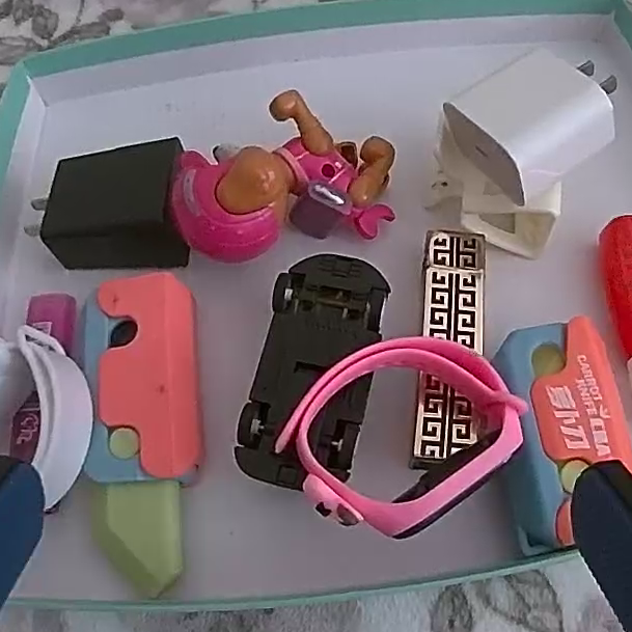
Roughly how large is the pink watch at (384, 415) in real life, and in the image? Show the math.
Real size ≈ 4.9 cm
Edges: (336, 364), (462, 498)
Size in the image = √((462 - 336)² + (498 - 364)²) = 184 px
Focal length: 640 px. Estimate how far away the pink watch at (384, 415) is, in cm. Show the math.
Distance = focal length × real size / size in the image = 640 × 4.9 / 184 = 17.0 cm
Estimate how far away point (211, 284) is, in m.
0.230
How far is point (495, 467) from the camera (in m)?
0.158
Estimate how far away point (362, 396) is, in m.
0.181
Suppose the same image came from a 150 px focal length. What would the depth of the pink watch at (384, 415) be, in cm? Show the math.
Distance = focal length × real size / size in the image = 150 × 4.9 / 184 = 4.0 cm
